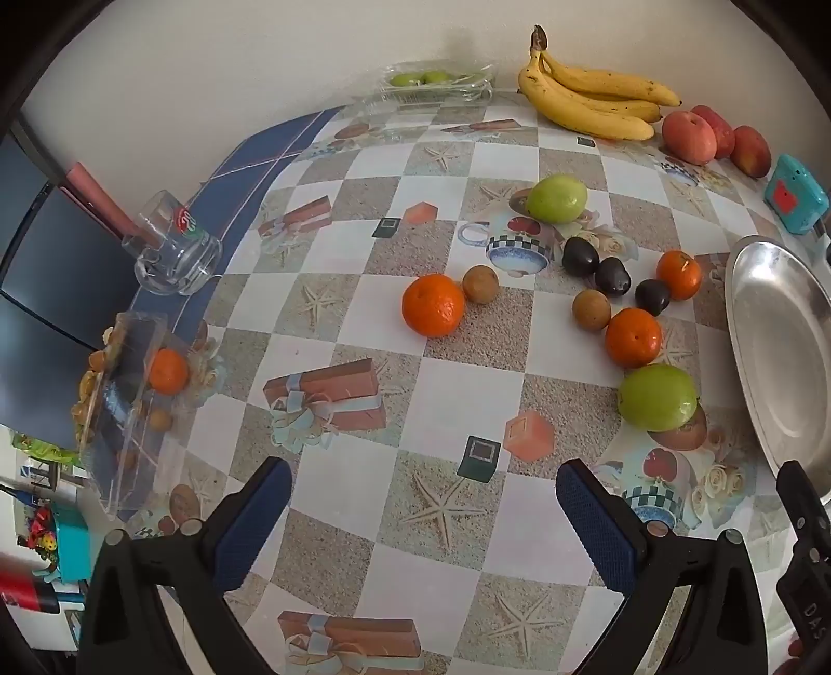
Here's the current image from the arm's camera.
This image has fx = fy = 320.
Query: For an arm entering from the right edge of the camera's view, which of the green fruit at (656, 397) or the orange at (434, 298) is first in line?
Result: The green fruit.
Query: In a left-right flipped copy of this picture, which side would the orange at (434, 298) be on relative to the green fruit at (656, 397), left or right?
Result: Right.
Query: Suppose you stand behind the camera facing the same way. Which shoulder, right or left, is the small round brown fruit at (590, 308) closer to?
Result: Right.
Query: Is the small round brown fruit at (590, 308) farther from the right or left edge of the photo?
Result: Left.
